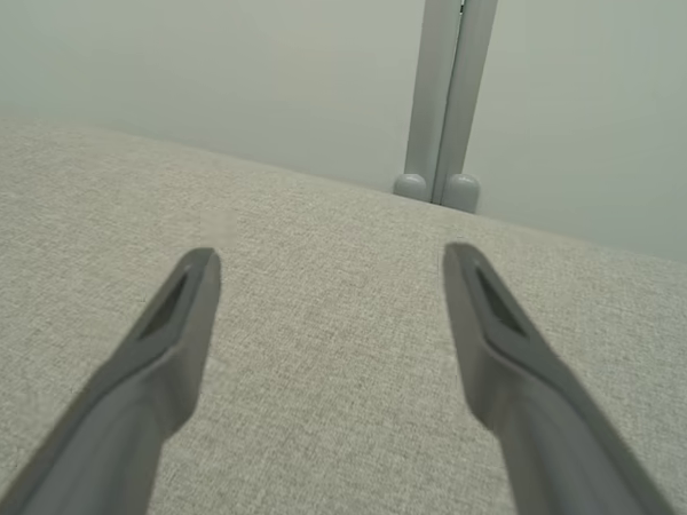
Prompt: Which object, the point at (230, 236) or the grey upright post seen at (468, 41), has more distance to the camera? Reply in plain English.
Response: The grey upright post seen at (468, 41), I'd say.

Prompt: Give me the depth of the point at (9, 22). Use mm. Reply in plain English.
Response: 693 millimeters.

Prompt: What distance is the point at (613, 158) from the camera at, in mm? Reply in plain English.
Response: The camera is 582 millimeters from the point at (613, 158).

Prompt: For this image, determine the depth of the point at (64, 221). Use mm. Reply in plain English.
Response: The point at (64, 221) sits about 283 millimeters away.

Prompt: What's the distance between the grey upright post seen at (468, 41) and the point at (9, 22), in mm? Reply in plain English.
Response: About 585 millimeters.

